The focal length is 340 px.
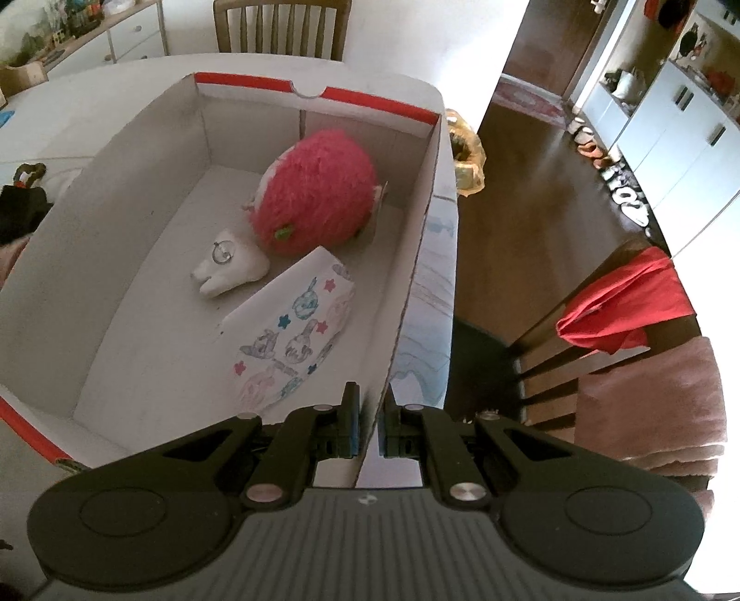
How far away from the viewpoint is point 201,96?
0.739 ft

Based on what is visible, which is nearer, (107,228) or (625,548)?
(625,548)

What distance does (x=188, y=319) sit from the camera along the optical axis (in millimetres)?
221

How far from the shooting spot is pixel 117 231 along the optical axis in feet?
0.645

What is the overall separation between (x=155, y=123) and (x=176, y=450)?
25.4 cm

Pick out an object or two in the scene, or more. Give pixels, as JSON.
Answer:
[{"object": "pink plush toy", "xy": [319, 190]}, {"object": "orange box", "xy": [416, 259]}]

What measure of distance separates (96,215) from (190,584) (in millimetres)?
241

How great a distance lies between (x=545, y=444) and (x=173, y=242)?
285 mm

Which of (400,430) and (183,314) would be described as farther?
(183,314)

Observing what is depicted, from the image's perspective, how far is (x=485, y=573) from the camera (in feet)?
0.118

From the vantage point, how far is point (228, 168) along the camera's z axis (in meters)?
0.284

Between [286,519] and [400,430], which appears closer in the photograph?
[286,519]

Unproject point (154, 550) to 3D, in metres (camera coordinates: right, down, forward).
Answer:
(-0.033, 0.035, 0.035)

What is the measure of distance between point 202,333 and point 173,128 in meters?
0.172

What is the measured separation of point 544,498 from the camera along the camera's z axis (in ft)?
0.161

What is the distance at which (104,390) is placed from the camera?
187 millimetres

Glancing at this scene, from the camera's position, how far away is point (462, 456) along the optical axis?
0.069 m

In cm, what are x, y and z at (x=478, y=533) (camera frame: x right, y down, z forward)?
(1.6, 3.3, 4.4)
